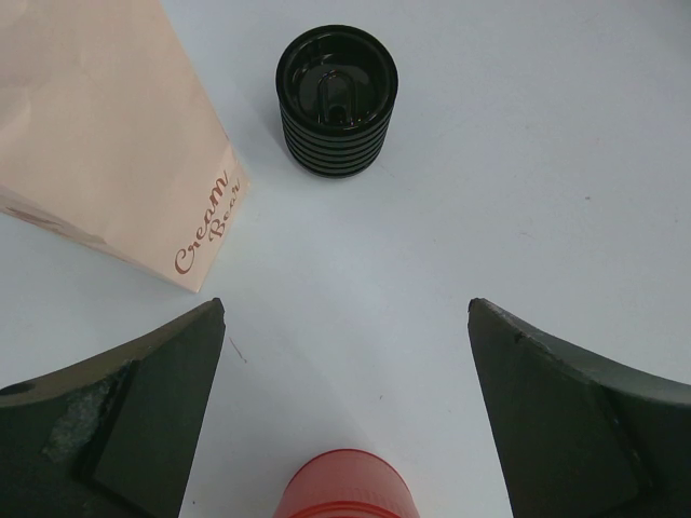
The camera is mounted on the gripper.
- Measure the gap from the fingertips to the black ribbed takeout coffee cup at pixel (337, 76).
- around 24.2 cm
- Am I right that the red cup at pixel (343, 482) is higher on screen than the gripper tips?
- no
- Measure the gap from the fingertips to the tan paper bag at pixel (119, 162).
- around 14.5 cm
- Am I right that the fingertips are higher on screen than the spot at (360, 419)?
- yes
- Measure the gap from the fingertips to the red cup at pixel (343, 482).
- around 13.3 cm
